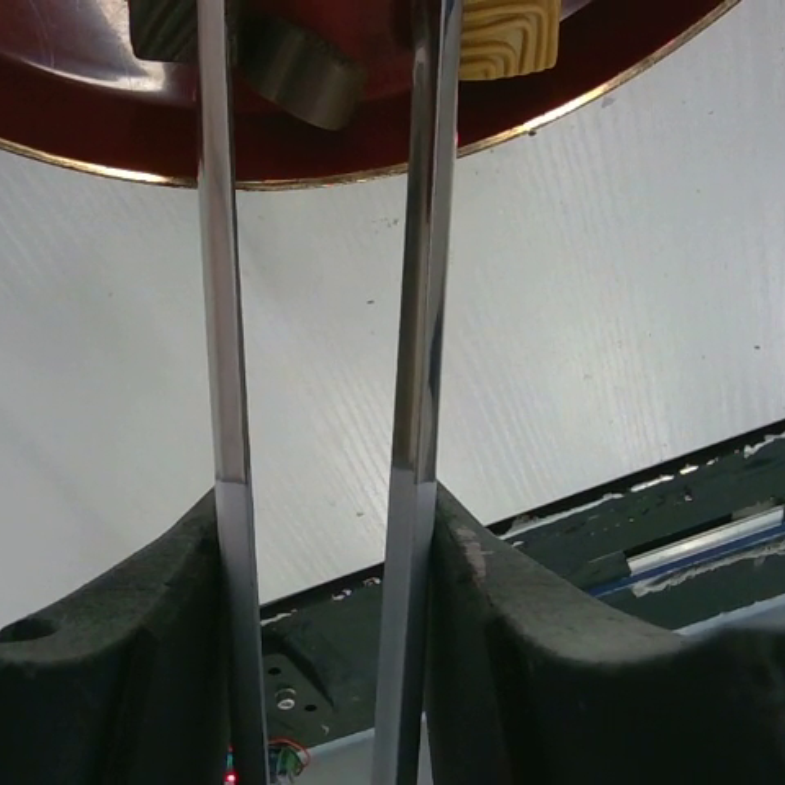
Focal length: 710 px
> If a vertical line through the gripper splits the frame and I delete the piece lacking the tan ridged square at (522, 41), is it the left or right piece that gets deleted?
left
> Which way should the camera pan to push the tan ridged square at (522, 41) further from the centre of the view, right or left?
left
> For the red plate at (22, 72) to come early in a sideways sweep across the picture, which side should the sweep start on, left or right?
left
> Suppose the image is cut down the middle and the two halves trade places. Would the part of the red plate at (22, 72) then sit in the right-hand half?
yes
